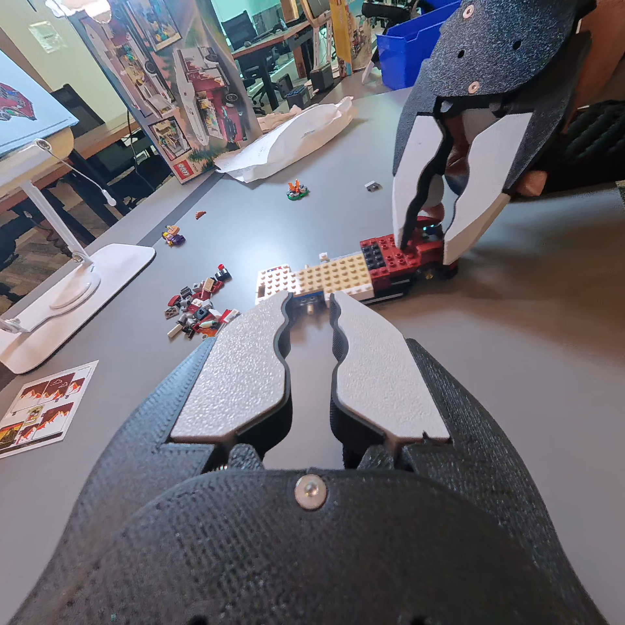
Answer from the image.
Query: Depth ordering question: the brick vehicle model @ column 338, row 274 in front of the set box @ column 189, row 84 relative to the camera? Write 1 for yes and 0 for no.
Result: 1
